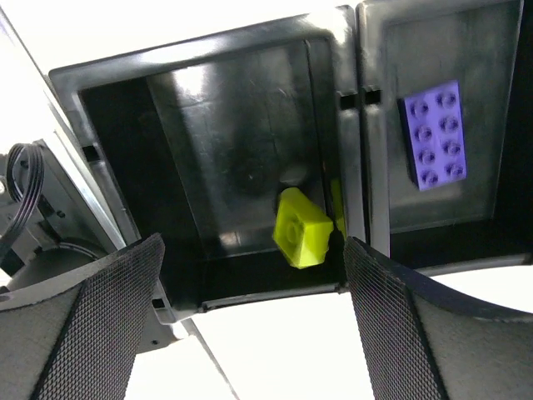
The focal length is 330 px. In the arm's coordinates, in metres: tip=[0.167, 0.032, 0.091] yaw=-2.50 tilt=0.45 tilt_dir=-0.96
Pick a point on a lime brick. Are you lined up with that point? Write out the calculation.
Lime brick: at (303, 227)
Going straight down, the gripper lands at: (256, 176)
Offset right in the image ≈ 0.030 m
Offset up in the image ≈ -0.024 m
Image right, in the arm's axes = (cos(yaw), sin(yaw)) = (cos(-2.50), sin(-2.50)) = (-0.801, -0.598)
Image up, in the arm's axes = (-sin(yaw), cos(yaw)) = (0.598, -0.801)
Move = offset right × image right + offset up × image up = 0.030 × (-0.801, -0.598) + (-0.024) × (0.598, -0.801) = (-0.038, 0.001) m
Goal = tip + move = (0.167, 0.032) + (-0.038, 0.001) = (0.129, 0.033) m
Distance to move = √((-0.038)² + 0.001²) = 0.038 m
Lined up (within 0.02 m)? 0.038 ≥ 0.02, so no
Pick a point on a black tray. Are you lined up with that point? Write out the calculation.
Black tray: at (350, 100)
Going straight down, the gripper lands at: (256, 176)
Offset right in the image ≈ 0.038 m
Offset up in the image ≈ 0.061 m
Image right, in the arm's axes = (cos(yaw), sin(yaw)) = (cos(-2.50), sin(-2.50)) = (-0.801, -0.598)
Image up, in the arm's axes = (-sin(yaw), cos(yaw)) = (0.598, -0.801)
Move = offset right × image right + offset up × image up = 0.038 × (-0.801, -0.598) + 0.061 × (0.598, -0.801) = (0.006, -0.072) m
Goal = tip + move = (0.167, 0.032) + (0.006, -0.072) = (0.173, -0.040) m
Distance to move = √(0.006² + (-0.072)²) = 0.072 m
Lined up (within 0.02 m)? 0.072 ≥ 0.02, so no
